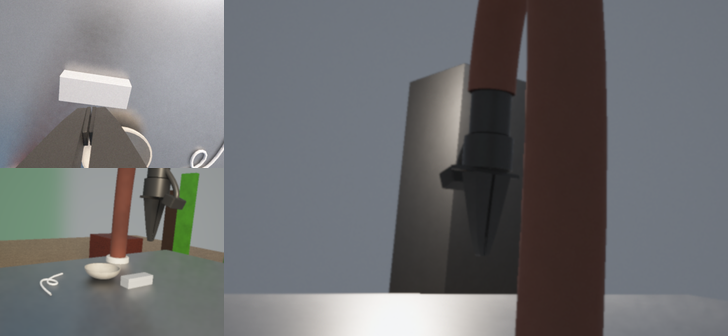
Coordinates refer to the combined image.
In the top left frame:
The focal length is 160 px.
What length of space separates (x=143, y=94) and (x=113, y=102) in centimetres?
5.4

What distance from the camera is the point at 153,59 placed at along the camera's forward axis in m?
0.227

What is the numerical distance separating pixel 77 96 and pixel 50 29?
90 millimetres

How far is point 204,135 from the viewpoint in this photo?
11.04 inches

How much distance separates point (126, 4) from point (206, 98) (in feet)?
0.602

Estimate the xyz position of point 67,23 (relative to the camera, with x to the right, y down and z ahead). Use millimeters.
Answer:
(-56, -74, 204)

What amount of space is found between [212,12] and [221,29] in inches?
1.05

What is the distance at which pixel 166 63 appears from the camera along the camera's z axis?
0.755 feet

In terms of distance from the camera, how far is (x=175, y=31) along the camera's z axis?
0.215 meters

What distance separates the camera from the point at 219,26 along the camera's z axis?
21.5cm

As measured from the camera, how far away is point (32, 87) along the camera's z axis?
23.2cm

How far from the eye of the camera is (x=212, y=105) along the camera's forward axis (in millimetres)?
259

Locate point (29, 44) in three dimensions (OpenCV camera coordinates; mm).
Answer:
(-106, -51, 211)

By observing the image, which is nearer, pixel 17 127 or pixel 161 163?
pixel 17 127

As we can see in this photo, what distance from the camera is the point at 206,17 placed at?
21.0 cm
